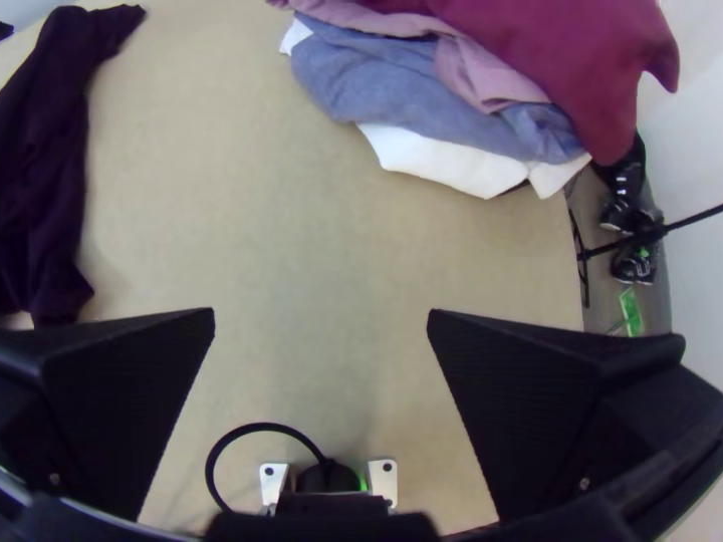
Question: So which is further, pixel column 282, row 235 or pixel column 583, row 66?
Answer: pixel column 282, row 235

Question: I'd like the distance from the camera to pixel column 217, row 476.
Answer: 25.3 centimeters

Question: Find the distance between pixel column 531, row 137 and the camera.
Answer: 17.8 centimeters

Question: What is the distance between pixel column 583, row 66 and pixel column 608, row 173, measured point to point?
Answer: 155.2 centimeters

Question: Tell me which of pixel column 70, row 298 and pixel column 608, row 173 sits nearer to the lens.
Answer: pixel column 70, row 298

Question: How much distance lies between pixel column 531, row 137 and pixel column 234, row 360, point to point?
Answer: 27.3 centimeters

Question: How far is pixel column 282, row 235 to pixel column 217, row 476?
Answer: 23.0 centimeters

